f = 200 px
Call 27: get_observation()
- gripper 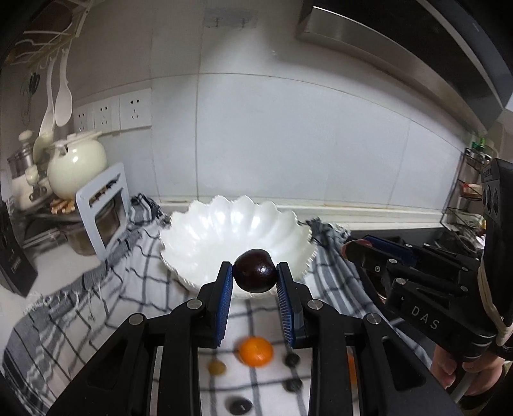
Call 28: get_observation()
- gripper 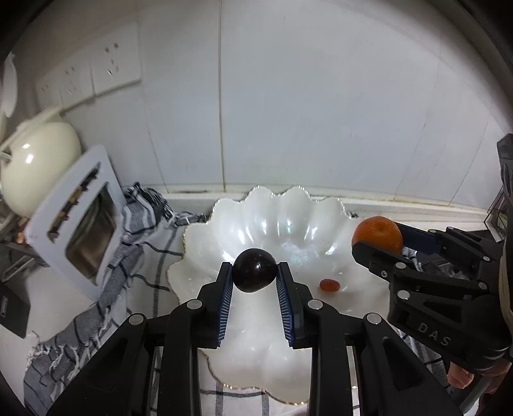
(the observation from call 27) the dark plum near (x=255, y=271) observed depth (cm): 11.5
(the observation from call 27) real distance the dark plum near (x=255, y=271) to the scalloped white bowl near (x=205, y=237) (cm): 31.9
